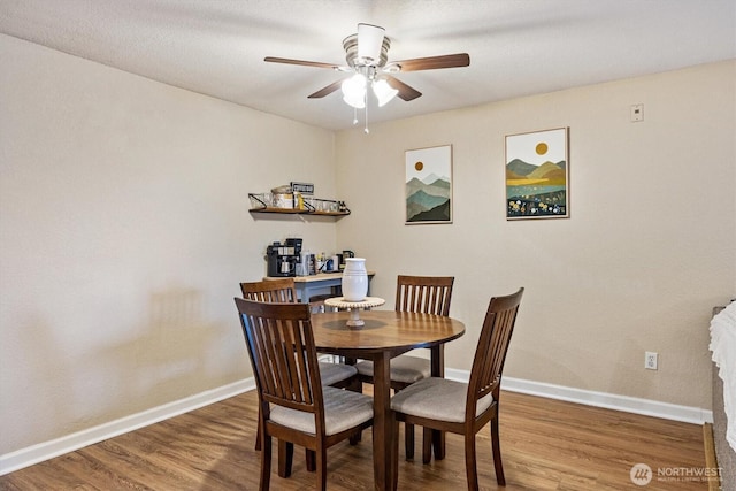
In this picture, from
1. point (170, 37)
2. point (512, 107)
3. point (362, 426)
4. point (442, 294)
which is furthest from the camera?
point (512, 107)

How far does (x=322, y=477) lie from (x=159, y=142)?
8.07ft

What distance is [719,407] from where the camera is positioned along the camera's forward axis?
222cm

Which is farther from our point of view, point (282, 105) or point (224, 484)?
point (282, 105)

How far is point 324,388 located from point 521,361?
1.93 m

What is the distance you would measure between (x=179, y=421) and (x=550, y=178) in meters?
3.18

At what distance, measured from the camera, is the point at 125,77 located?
115 inches

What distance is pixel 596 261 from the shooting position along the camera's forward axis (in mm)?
3258

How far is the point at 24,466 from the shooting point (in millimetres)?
2416

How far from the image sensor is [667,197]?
300 cm

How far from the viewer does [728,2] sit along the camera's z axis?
2.09m

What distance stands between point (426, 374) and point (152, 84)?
2.63 metres

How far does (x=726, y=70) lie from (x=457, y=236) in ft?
6.85

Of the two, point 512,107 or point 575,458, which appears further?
point 512,107

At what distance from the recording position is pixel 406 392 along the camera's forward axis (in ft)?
7.20

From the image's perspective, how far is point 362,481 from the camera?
7.35ft

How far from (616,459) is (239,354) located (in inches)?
107

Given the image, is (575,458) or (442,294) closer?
(575,458)

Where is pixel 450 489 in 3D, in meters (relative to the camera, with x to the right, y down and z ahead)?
(0.40, 1.18, 2.16)

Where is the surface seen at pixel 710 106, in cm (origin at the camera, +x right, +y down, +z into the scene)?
(219, -89, 286)

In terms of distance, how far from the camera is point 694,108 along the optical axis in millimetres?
2904

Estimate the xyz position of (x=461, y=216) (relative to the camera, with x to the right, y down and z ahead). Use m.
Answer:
(0.81, -0.25, 3.85)

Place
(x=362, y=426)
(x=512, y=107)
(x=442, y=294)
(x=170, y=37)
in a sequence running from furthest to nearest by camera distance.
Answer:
1. (x=512, y=107)
2. (x=442, y=294)
3. (x=170, y=37)
4. (x=362, y=426)
